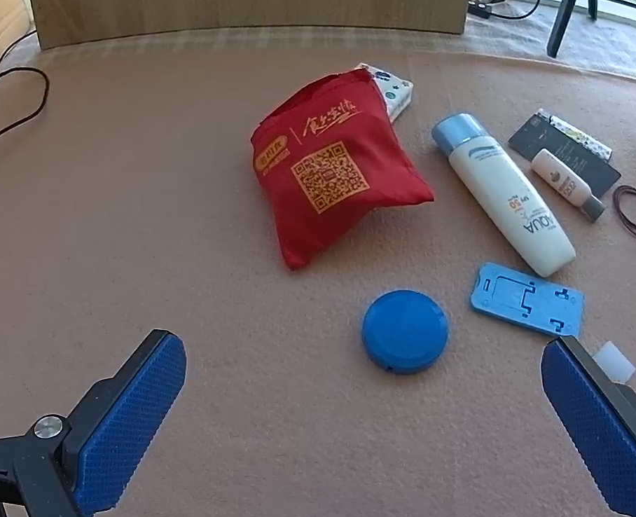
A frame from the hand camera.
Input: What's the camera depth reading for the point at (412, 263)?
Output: 277 mm
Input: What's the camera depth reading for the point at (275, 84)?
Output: 378 mm
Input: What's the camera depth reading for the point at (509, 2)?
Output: 476 mm
